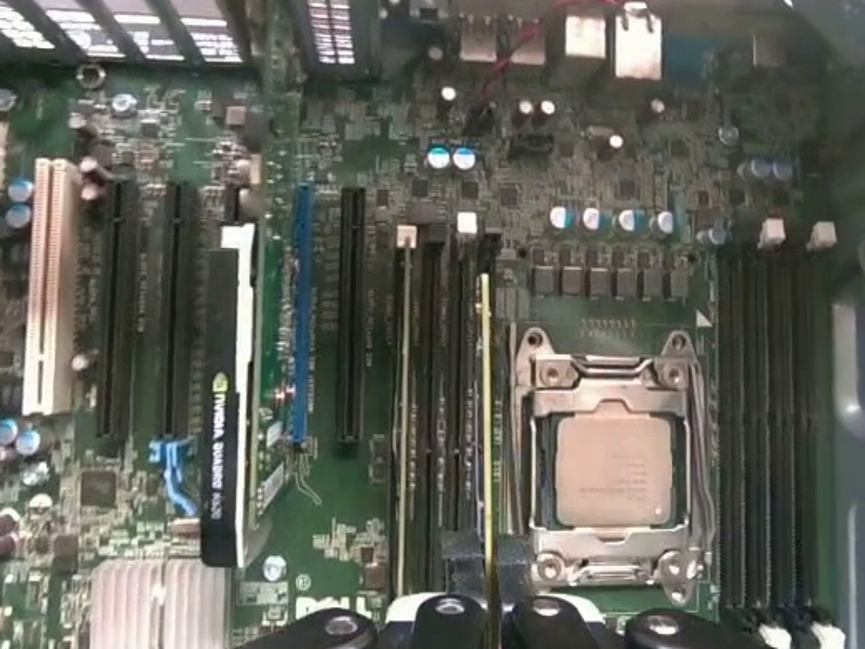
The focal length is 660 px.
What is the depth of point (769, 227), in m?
0.239
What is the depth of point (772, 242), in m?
0.241
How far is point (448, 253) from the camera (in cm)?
24.1
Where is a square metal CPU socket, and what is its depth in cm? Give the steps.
Pixel: (614, 468)
Endpoints: (613, 405), (613, 526)
Apparent size = 526 - 405 = 121 px
Actual size ~ 4.4 cm
Distance from the camera = focal length * actual size / apparent size = 660 * 4.4 / 121 = 24.0 cm
